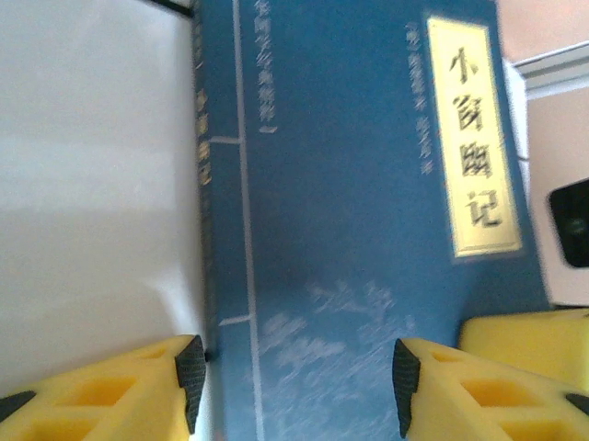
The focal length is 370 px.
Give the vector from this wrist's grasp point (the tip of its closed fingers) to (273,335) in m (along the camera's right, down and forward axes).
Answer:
(-0.007, -0.002, 0.009)

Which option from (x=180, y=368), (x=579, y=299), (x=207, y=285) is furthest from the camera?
(x=579, y=299)

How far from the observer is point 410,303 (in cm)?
12.8

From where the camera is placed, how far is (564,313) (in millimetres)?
116

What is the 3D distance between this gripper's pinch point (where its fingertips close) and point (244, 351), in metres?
0.015

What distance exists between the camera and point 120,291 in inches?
3.46

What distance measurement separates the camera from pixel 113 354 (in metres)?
0.086

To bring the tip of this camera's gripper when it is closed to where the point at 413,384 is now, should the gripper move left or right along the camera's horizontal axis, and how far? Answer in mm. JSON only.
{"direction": "right", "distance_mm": 26}

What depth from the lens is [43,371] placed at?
76 millimetres

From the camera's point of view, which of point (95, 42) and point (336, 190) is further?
point (336, 190)

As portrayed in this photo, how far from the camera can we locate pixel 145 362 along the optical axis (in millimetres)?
75

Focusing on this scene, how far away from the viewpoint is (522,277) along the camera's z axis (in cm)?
15.7

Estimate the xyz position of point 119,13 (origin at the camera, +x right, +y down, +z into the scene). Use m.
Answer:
(-0.043, -0.052, 0.090)

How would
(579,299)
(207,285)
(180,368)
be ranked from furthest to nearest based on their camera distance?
(579,299), (207,285), (180,368)

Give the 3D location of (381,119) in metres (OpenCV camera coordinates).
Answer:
(0.032, -0.037, 0.131)

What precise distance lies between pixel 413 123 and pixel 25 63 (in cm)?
12.0

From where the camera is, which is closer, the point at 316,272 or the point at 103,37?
the point at 103,37

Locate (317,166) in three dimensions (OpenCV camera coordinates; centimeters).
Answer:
(0.8, -1.8, 11.4)

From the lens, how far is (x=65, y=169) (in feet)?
0.263

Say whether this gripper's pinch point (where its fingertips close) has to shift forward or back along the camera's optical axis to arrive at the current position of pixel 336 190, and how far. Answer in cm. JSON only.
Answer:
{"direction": "forward", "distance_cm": 2.4}

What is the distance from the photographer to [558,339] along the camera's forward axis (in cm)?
11.0

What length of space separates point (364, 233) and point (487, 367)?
0.057m

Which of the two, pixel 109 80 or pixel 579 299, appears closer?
pixel 109 80

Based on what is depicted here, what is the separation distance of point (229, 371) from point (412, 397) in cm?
4.6

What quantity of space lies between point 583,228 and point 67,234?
0.207 metres

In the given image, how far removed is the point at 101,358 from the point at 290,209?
2.42 inches
